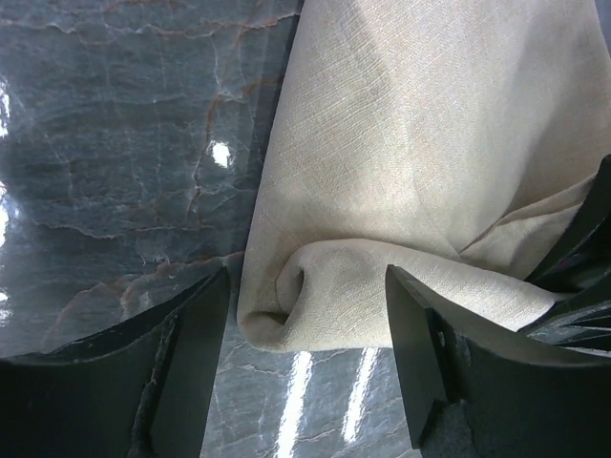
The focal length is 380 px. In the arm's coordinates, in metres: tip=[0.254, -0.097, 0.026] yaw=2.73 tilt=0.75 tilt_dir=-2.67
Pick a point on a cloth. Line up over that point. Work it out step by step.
Cloth: pixel (440, 140)
Where the gripper would land: (306, 277)
Offset right in the image ~ 0.085 m
Offset up in the image ~ 0.048 m
Image right, in the arm's axes = (cos(yaw), sin(yaw)) = (cos(2.73), sin(2.73)) = (-0.916, 0.400)
Image up, in the arm's axes = (-sin(yaw), cos(yaw)) = (-0.400, -0.916)
Move = offset right * image right + offset up * image up = 0.085 * (-0.916, 0.400) + 0.048 * (-0.400, -0.916) = (-0.097, -0.010) m
New position = tip + move = (0.254, -0.097) + (-0.097, -0.010) = (0.157, -0.107) m
Distance to move = sqrt((-0.097)**2 + (-0.010)**2) = 0.098 m
Already lined up (within 0.02 m)? 0.098 >= 0.02, so no
